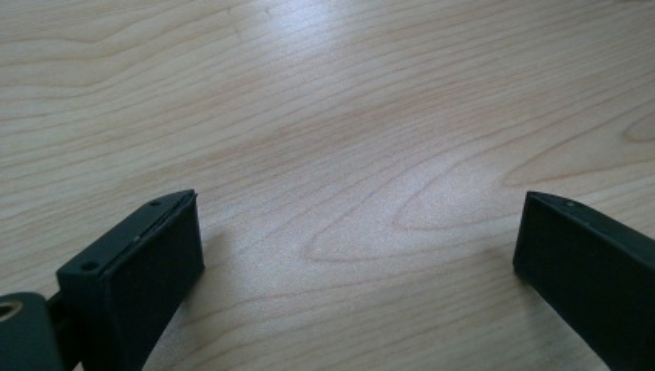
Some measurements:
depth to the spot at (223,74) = 13 cm.
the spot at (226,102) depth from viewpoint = 12 cm.
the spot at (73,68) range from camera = 13 cm.
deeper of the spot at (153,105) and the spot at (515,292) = The spot at (153,105).
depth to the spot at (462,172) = 11 cm.
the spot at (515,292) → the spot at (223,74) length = 12 cm.
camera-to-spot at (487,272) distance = 10 cm.
